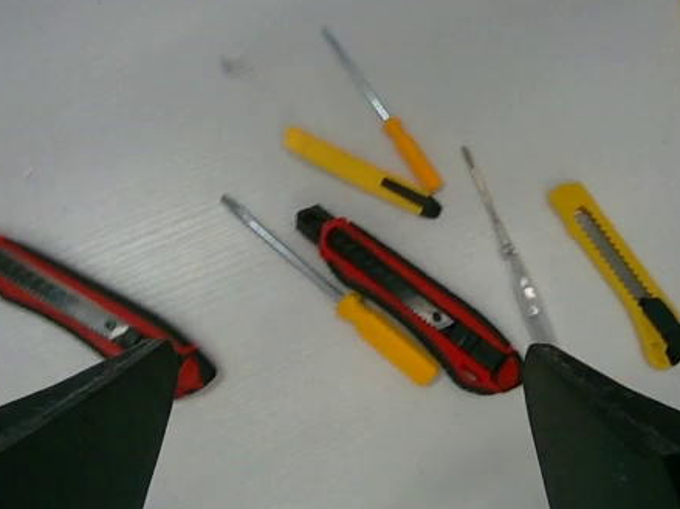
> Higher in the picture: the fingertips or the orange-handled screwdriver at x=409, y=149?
The orange-handled screwdriver at x=409, y=149 is higher in the picture.
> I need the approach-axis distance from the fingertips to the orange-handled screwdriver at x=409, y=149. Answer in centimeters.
Approx. 20.8 cm.
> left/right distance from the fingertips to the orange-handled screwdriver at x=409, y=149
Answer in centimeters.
About 2.8 cm right.
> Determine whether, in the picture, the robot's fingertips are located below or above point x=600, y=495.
The robot's fingertips appear above point x=600, y=495 in the picture.
